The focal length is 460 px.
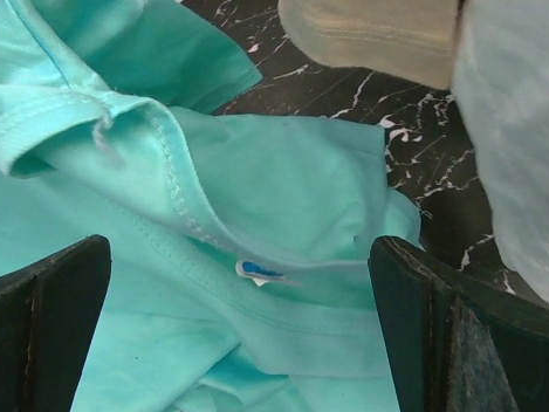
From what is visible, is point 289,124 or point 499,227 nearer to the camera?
point 499,227

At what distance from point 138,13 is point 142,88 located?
5.1 cm

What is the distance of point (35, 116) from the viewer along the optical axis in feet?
0.451

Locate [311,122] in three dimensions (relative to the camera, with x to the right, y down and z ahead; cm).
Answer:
(2.5, -5.5, 30.4)

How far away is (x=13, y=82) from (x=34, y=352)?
98 mm

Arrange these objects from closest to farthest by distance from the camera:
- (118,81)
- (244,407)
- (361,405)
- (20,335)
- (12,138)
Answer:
(20,335) → (12,138) → (118,81) → (361,405) → (244,407)

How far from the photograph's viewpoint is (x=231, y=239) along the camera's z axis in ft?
0.517

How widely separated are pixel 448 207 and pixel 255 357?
155 millimetres

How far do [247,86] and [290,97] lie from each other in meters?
0.065

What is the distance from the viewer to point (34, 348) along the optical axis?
9.7 centimetres

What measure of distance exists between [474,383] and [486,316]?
13 millimetres

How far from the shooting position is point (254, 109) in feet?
1.153

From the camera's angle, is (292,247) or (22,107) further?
(292,247)

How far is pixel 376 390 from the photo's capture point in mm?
257

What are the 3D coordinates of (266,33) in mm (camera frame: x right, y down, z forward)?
(-7, -139, 367)

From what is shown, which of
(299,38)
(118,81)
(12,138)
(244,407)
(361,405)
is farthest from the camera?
(244,407)

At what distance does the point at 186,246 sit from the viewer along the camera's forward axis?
0.233m

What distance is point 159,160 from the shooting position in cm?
15.1

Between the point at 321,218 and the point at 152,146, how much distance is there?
14.3 cm

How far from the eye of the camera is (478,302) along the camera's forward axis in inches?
3.50

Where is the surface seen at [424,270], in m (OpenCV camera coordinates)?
(0.035, 0.015, 0.110)

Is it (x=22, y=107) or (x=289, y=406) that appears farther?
(x=289, y=406)

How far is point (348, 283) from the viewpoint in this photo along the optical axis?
24.8 cm
